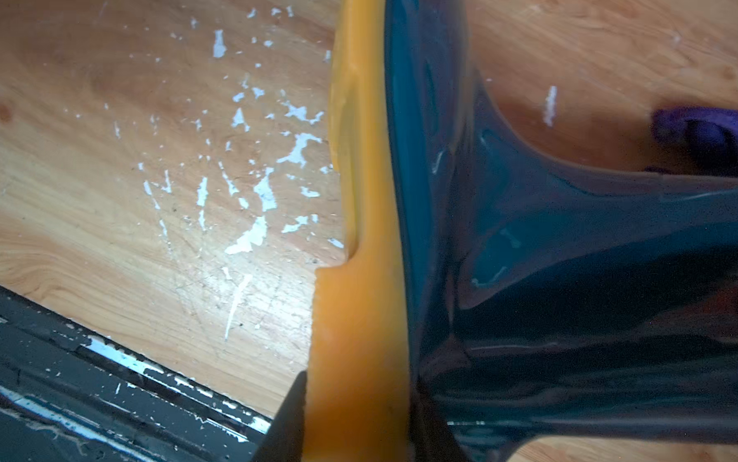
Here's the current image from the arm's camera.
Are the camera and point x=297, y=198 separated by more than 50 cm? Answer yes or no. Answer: No.
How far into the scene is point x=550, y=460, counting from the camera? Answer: ~22.1 cm.
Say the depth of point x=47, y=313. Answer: ~21.1 cm.
